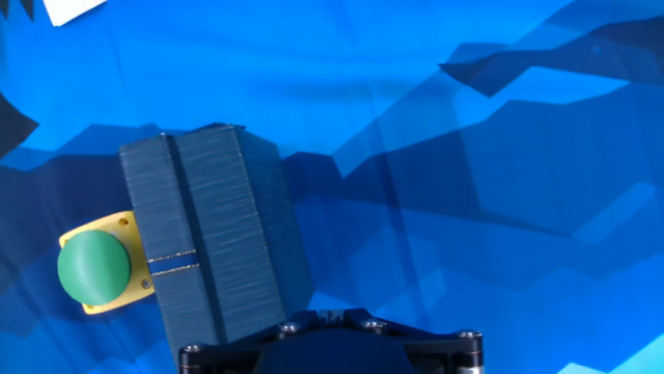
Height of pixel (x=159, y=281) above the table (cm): 15.2
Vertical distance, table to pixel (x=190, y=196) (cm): 14.6
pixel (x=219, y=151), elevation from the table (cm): 14.3
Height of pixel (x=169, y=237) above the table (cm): 15.1
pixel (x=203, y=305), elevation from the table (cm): 15.1
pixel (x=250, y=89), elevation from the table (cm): 0.0
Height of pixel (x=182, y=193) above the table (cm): 14.9
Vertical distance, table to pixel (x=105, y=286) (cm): 8.9
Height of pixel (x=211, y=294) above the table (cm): 14.8
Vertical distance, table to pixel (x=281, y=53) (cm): 0.0
